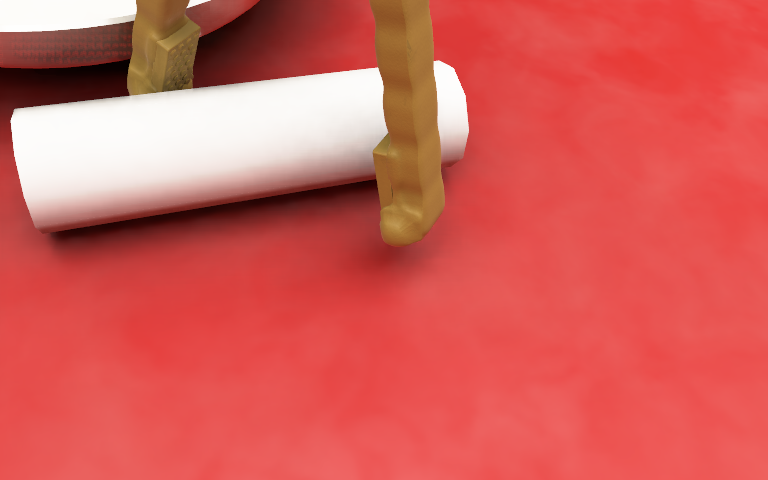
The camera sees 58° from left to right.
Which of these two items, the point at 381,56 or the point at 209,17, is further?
the point at 209,17

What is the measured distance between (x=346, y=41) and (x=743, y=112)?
0.205 m

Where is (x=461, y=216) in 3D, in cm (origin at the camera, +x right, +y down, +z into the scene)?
(3.2, -1.0, 28.8)

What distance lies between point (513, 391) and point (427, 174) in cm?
8.1

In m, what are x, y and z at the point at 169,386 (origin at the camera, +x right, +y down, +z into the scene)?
(-0.069, 0.047, 0.226)

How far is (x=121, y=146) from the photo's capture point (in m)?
0.234

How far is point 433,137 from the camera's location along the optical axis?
0.740ft

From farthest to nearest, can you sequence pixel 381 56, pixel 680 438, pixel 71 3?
pixel 71 3 > pixel 680 438 > pixel 381 56

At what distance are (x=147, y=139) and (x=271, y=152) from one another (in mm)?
42

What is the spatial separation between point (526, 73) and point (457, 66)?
1.40 inches

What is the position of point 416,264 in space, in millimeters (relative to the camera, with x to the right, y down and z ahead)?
(13, 9, 270)

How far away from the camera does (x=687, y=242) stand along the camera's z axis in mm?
296

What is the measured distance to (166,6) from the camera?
23.3 cm

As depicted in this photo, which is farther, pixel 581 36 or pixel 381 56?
pixel 581 36

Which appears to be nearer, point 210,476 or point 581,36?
point 210,476

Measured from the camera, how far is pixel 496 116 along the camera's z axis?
330 millimetres

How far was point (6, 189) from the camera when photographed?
0.266m

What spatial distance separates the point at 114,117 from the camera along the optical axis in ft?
0.778

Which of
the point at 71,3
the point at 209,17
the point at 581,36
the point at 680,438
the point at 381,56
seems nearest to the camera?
the point at 381,56

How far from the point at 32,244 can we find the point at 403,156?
0.139 meters

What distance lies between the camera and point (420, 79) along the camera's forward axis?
20.6 centimetres

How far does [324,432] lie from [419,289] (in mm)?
67

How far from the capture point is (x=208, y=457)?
0.701 feet
